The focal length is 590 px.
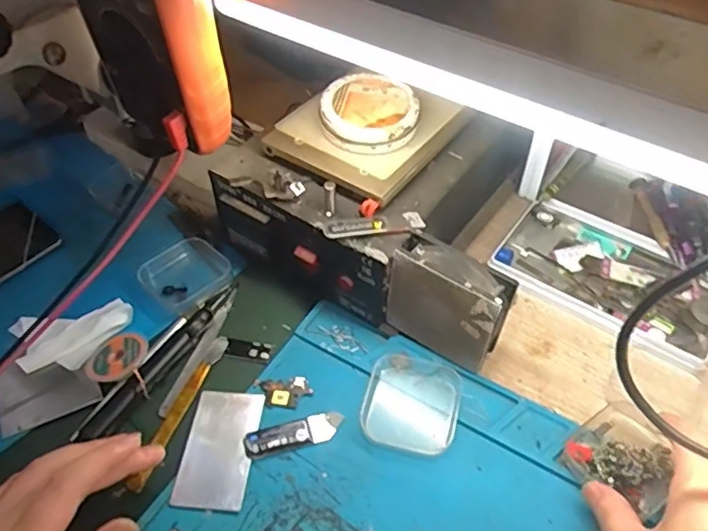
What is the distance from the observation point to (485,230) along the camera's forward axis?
1.723ft

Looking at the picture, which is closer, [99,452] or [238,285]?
[99,452]

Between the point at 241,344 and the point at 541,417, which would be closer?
the point at 541,417

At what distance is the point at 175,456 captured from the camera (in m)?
0.385

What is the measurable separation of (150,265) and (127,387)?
11.1cm

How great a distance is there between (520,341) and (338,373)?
0.468ft

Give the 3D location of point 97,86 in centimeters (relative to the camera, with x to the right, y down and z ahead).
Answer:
(-19.5, -13.6, 44.8)

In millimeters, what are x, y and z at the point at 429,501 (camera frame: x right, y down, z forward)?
(47, 148, 368)

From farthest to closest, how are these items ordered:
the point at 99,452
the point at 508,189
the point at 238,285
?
the point at 508,189
the point at 238,285
the point at 99,452

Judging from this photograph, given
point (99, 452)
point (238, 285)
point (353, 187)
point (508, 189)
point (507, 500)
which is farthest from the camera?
point (508, 189)

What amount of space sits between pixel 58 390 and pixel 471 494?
0.292 metres

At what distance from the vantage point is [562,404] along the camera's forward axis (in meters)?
0.417

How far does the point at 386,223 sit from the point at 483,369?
129 millimetres

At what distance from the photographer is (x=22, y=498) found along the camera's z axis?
32.0 cm

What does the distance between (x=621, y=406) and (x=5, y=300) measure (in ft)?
1.530

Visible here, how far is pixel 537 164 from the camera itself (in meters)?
0.519

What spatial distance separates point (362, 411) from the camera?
40.2 centimetres

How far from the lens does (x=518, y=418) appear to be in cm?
40.2

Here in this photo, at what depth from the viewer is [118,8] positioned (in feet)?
1.073

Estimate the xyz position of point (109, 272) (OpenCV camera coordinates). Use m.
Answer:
(-0.205, 0.006, 0.495)

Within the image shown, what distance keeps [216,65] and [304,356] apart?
0.689 ft

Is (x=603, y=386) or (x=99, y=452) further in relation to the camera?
(x=603, y=386)

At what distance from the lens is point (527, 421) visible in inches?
15.78
